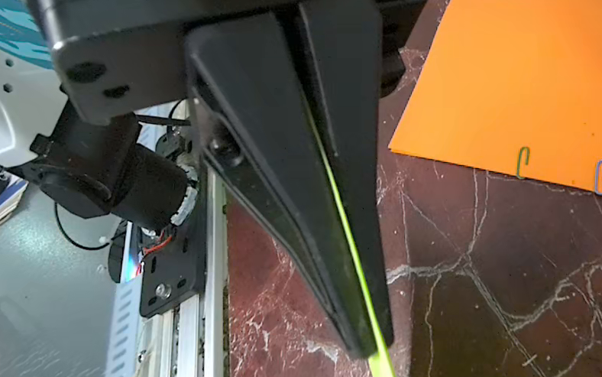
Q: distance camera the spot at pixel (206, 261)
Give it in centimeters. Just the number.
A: 48
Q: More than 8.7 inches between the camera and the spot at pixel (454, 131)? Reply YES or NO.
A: YES
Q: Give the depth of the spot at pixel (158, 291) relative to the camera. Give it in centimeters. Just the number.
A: 49
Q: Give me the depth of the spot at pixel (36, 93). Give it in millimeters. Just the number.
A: 412
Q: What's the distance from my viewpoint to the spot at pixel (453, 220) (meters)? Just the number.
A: 0.33
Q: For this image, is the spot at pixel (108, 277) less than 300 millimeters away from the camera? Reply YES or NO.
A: NO
